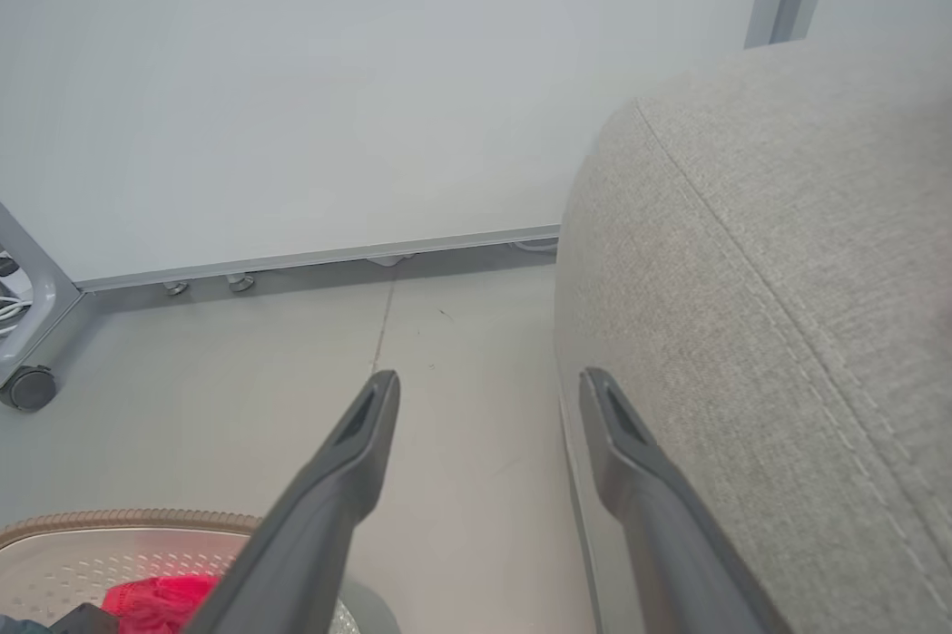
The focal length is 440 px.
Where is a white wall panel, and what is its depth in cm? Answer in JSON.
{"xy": [310, 116], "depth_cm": 51.1}
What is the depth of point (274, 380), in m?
0.59
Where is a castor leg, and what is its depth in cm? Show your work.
Location: (24, 385)
Edge pixels: (12, 373), (45, 406)
Span in the image = √((45 − 12)² + (406 − 373)²) = 47 px
Real span ≈ 5.8 cm
Distance = focal length × real span ÷ span in the image = 440 × 5.8 ÷ 47 = 54.3 cm
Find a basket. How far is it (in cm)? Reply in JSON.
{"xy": [83, 535], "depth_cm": 31.0}
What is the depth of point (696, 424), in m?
0.14
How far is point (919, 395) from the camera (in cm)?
9.4
